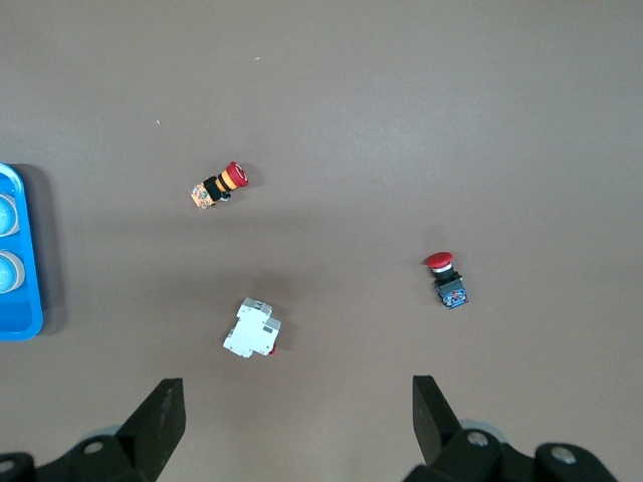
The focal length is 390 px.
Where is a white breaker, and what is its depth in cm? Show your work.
Location: (255, 331)
Opposite edges: (243, 357), (266, 304)
Size in the image = √((266 − 243)² + (357 − 304)²) = 58 px
Actual size ≈ 8.4 cm
Distance = focal length × actual size / size in the image = 390 × 8.4 / 58 = 56.5 cm
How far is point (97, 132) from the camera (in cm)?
55.4
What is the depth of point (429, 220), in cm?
56.7
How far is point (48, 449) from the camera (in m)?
0.644
